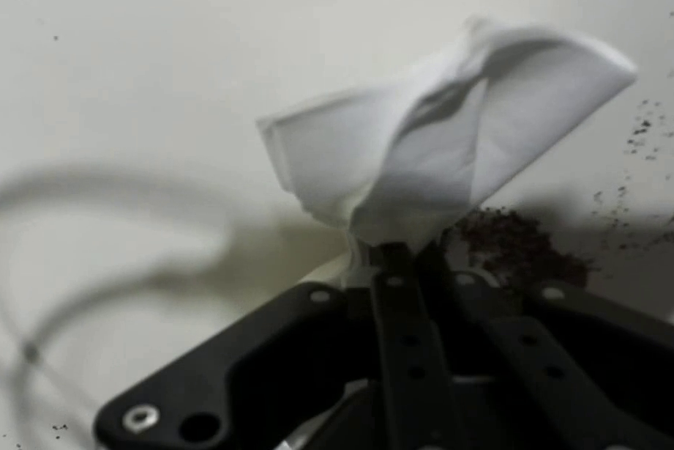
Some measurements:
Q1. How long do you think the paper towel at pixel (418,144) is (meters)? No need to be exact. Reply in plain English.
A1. Around 0.09 meters long.

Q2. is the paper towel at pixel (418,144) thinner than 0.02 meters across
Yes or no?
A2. no

